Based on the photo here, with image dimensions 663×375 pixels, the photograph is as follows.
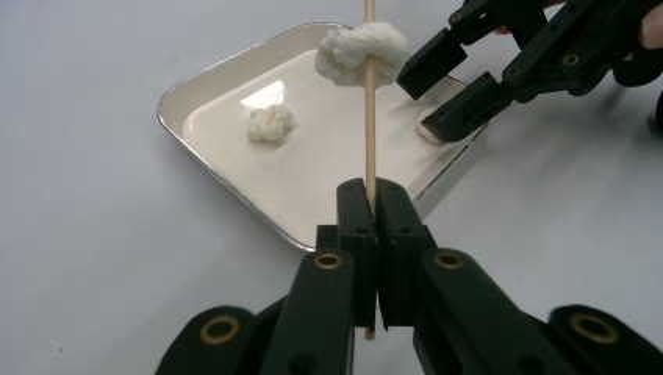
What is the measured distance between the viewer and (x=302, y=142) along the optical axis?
0.196 m

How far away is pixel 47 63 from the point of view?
237 mm

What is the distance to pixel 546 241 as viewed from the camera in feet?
0.544

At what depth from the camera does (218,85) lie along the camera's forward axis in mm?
215

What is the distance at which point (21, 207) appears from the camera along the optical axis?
0.165 metres

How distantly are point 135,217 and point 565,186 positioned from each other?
22.7cm

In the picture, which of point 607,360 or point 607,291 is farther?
point 607,291

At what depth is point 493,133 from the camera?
21.2cm

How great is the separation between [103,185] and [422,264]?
0.175 meters

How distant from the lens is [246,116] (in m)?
0.209

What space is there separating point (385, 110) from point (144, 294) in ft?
0.543

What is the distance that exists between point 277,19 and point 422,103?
0.506ft

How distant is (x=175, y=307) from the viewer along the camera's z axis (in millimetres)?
139

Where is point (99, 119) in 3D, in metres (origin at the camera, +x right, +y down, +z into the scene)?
(-0.141, -0.042, 0.205)

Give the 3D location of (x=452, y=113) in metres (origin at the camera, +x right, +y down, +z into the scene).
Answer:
(0.060, -0.037, 0.169)

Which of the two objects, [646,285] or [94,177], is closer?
[646,285]

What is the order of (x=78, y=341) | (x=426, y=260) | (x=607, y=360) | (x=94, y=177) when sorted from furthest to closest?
(x=94, y=177)
(x=78, y=341)
(x=426, y=260)
(x=607, y=360)
